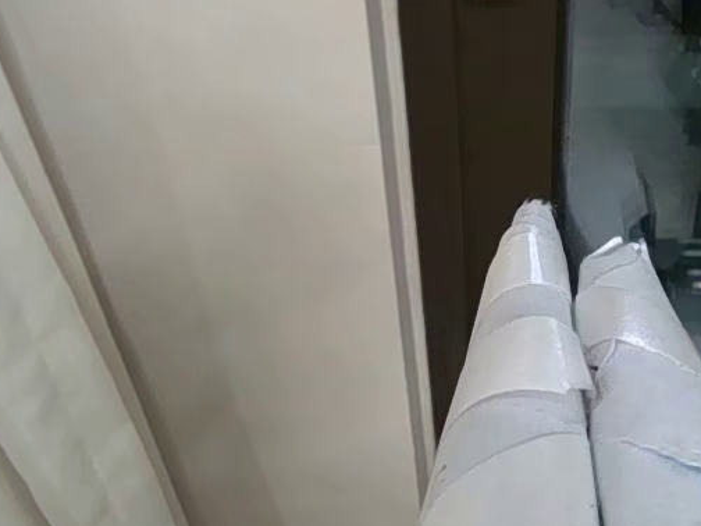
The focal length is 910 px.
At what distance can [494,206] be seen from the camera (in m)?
0.640

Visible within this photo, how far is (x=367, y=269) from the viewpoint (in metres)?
0.575

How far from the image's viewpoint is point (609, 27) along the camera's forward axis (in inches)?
22.35

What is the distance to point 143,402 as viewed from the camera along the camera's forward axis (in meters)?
0.665

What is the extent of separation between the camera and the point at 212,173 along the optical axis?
1.786ft

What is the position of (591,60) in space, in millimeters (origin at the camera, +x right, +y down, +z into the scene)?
(158, -131, 582)

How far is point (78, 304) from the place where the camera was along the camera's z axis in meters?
0.501

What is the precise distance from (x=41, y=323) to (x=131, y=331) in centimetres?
14.4

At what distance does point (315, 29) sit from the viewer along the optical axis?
48.6 centimetres

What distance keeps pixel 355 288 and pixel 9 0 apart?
0.801 feet

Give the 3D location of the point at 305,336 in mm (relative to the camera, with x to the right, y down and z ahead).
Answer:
(-28, 50, 614)

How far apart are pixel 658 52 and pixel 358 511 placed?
417mm

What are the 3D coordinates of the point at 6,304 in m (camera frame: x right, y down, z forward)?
(-0.162, 0.022, 0.462)

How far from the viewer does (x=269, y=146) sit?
0.531m

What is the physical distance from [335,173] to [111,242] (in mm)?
149

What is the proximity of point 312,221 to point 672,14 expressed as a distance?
0.261m

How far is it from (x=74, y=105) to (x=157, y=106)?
4.5 centimetres

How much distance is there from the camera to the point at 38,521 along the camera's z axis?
1.793ft
